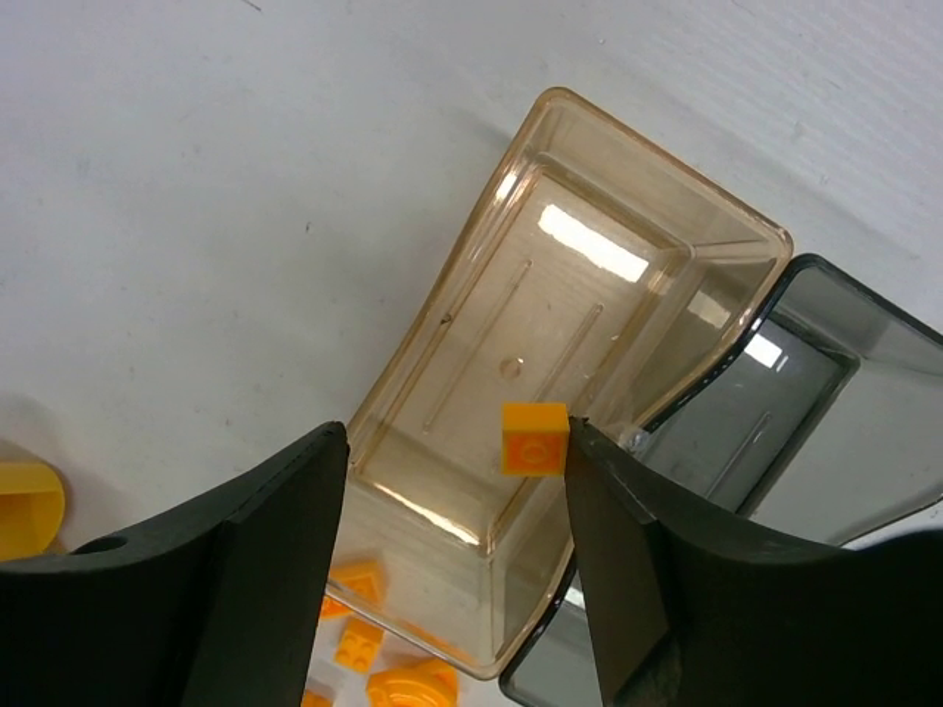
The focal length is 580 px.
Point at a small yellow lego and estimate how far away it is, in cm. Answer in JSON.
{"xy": [535, 427], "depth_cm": 13.9}
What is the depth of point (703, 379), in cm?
16.8
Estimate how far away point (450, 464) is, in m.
0.236
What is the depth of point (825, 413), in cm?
22.8
